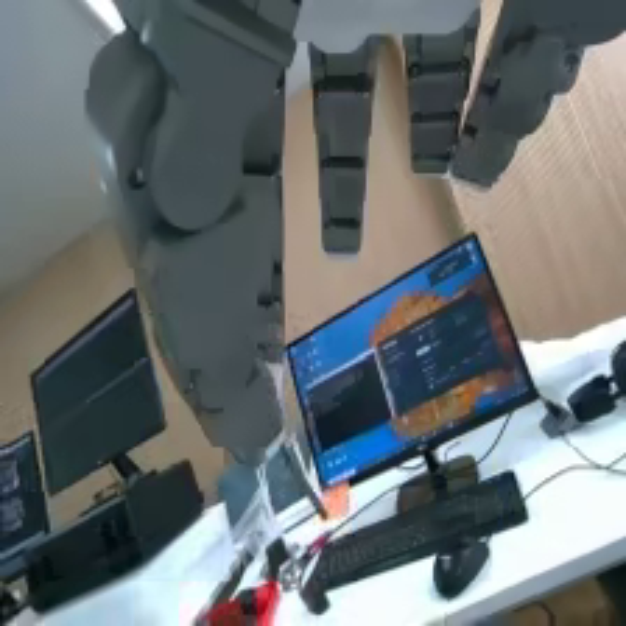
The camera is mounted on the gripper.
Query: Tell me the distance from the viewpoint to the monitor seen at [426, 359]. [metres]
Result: Its depth is about 0.931 metres.
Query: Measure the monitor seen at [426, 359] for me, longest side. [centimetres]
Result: That's around 53.2 centimetres.
